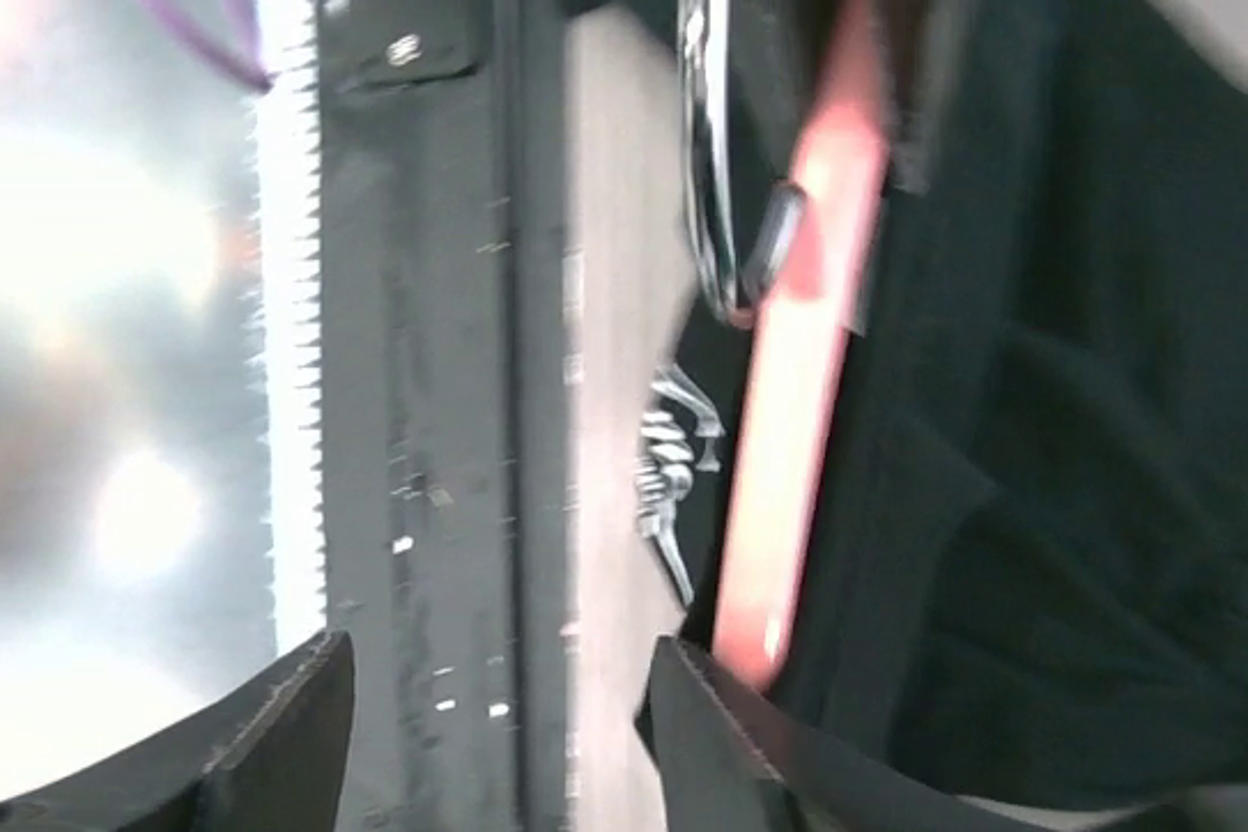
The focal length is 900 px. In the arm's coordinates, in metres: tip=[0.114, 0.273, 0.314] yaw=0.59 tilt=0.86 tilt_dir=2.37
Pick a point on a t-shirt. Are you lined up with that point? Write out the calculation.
T-shirt: pixel (1065, 456)
Going straight down, the gripper lands at: (648, 562)
Offset right in the image ≈ 0.175 m
Offset up in the image ≈ 0.050 m
Image right, in the arm's axes = (cos(yaw), sin(yaw)) = (cos(0.59), sin(0.59)) = (0.831, 0.556)
Image up, in the arm's axes = (-sin(yaw), cos(yaw)) = (-0.556, 0.831)
Move = offset right × image right + offset up × image up = 0.175 × (0.831, 0.556) + 0.050 × (-0.556, 0.831) = (0.118, 0.139) m
Target = tip + move = (0.114, 0.273) + (0.118, 0.139) = (0.232, 0.412) m
Distance to move = √(0.118² + 0.139²) = 0.182 m
Lined up (within 0.02 m)? 0.182 ≥ 0.02, so no
